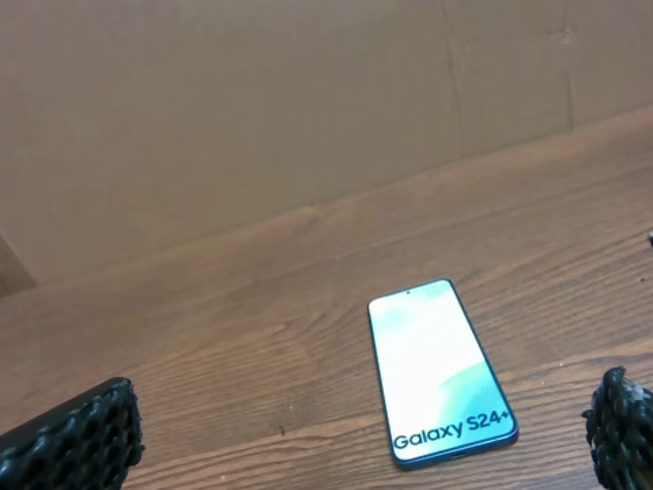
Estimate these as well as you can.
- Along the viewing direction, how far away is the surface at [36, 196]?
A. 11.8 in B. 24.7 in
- B. 24.7 in
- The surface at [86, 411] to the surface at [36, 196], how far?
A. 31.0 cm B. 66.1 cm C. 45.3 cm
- B. 66.1 cm
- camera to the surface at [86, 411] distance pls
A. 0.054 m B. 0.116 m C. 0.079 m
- C. 0.079 m
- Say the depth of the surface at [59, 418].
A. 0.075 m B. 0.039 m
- A. 0.075 m
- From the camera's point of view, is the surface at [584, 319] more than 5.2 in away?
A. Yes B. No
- A. Yes
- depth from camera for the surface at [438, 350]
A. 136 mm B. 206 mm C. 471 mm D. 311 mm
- D. 311 mm
